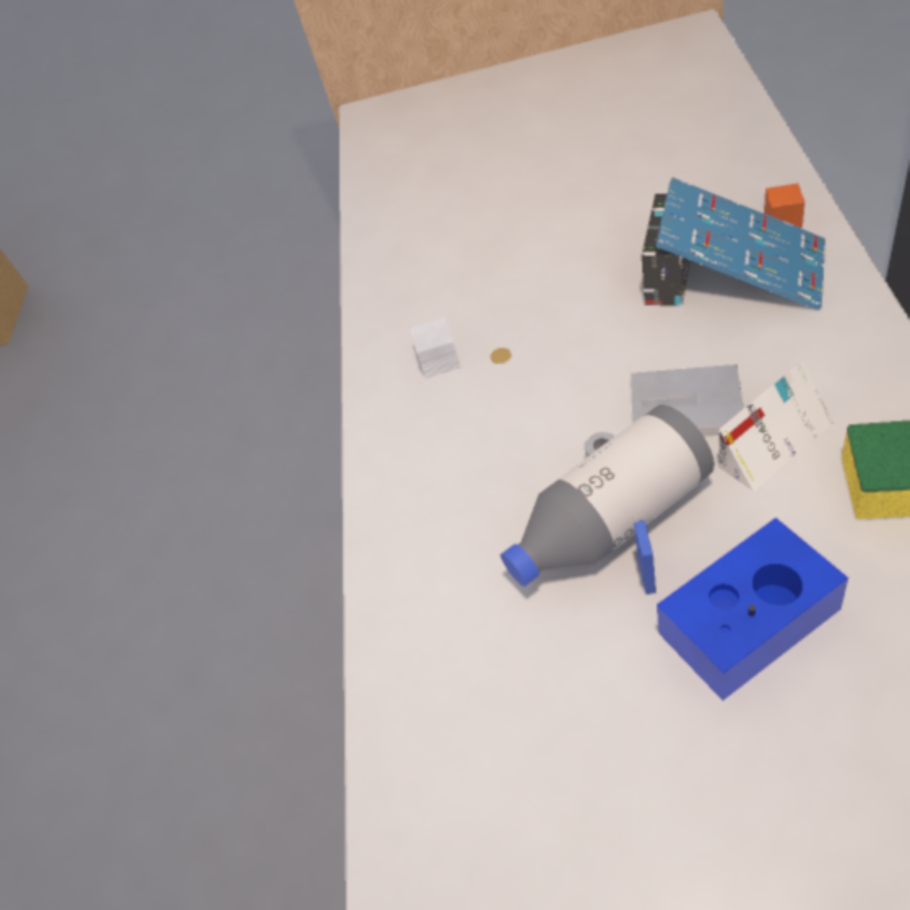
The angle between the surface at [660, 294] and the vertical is 0°.
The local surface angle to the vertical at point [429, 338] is 89°.
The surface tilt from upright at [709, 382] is 90°.
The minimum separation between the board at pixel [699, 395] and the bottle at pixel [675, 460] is 0.9 cm.
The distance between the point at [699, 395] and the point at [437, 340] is 24.0 cm.
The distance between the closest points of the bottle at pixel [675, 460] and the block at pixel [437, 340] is 19.5 cm.
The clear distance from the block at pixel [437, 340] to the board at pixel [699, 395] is 16.2 cm.
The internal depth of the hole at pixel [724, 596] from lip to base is 0.8 cm.
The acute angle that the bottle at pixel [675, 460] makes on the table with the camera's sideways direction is 36°.
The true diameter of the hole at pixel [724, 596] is 2.0 cm.
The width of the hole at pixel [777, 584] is 3.2 cm.
